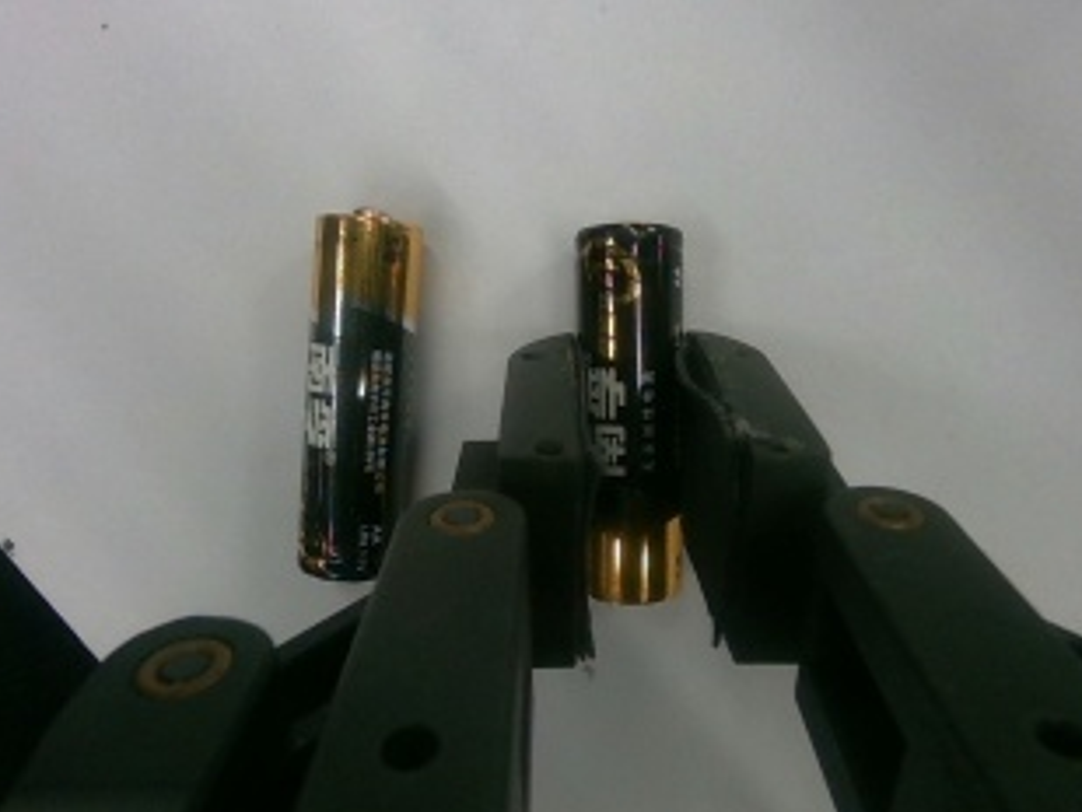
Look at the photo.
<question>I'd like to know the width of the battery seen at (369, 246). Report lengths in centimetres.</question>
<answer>I'd put it at 1.3cm.</answer>
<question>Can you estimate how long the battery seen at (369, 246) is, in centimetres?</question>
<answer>Approximately 4.9cm.</answer>
